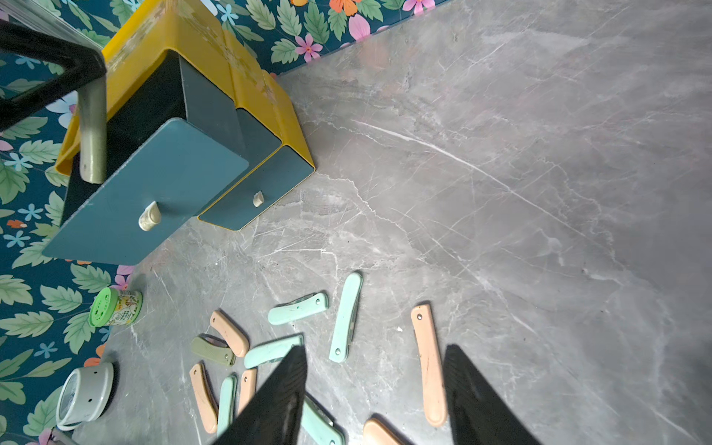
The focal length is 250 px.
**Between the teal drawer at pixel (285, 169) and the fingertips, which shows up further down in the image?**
The fingertips are further down in the image.

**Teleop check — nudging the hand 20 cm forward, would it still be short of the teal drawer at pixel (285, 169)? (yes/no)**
yes

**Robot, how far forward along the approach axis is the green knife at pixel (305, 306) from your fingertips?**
184 mm.

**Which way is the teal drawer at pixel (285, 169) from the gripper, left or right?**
Left, judging by the image.

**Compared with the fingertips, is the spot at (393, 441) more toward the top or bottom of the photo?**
The spot at (393, 441) is closer to the bottom edge than the fingertips.

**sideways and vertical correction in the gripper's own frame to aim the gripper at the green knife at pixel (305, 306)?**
It's 84 mm left and 161 mm down.

